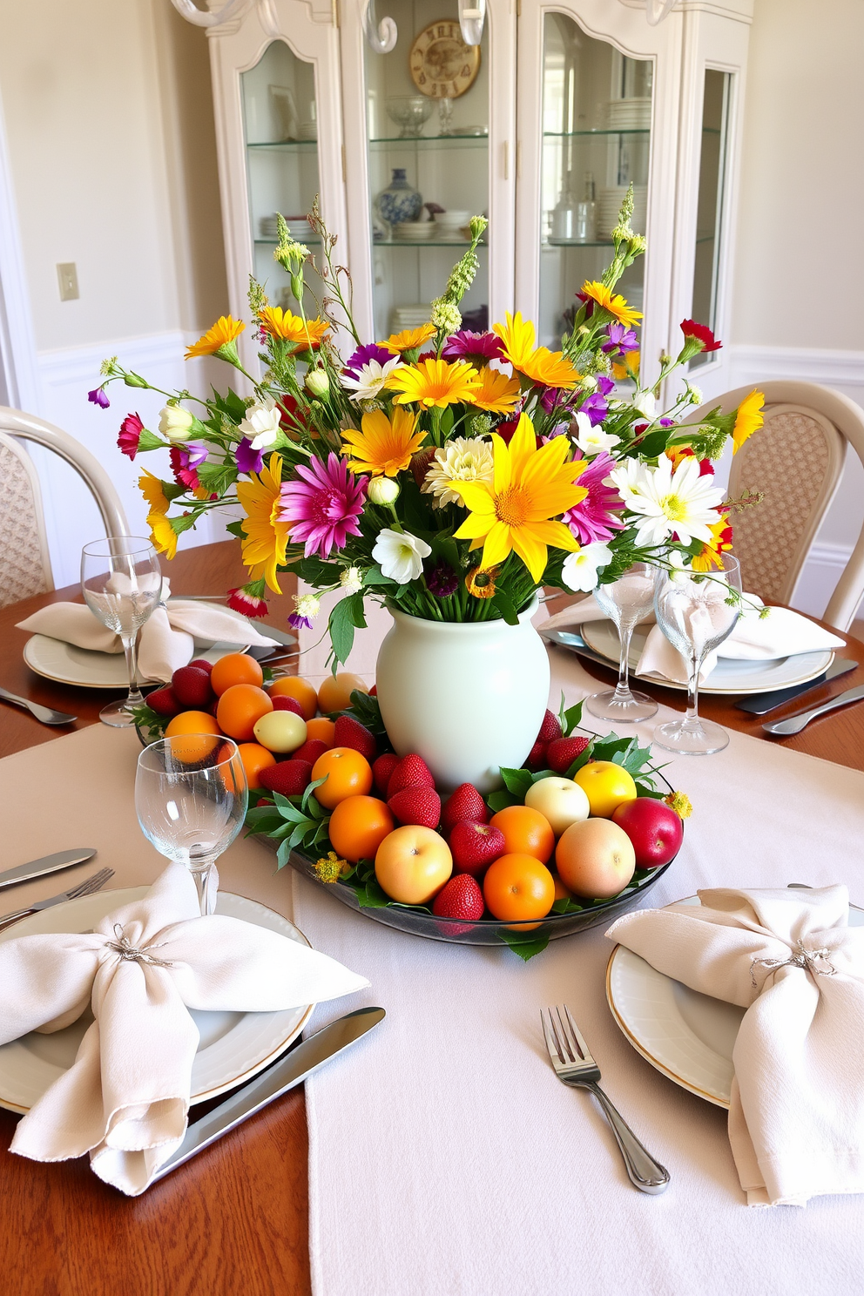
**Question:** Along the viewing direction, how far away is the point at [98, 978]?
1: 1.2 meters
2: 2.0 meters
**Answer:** 1

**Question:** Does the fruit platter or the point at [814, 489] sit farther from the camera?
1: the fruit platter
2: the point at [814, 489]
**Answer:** 2

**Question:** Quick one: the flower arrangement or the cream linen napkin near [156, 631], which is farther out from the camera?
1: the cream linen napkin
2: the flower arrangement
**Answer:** 1

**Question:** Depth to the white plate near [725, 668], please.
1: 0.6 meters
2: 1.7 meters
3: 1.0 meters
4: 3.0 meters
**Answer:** 2

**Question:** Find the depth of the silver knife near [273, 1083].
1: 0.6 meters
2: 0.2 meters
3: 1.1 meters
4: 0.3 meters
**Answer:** 3

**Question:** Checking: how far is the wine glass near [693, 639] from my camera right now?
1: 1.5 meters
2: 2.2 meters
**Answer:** 1

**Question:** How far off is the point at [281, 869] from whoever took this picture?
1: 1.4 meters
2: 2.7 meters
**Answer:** 1

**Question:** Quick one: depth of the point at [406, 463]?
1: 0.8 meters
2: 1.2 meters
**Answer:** 2

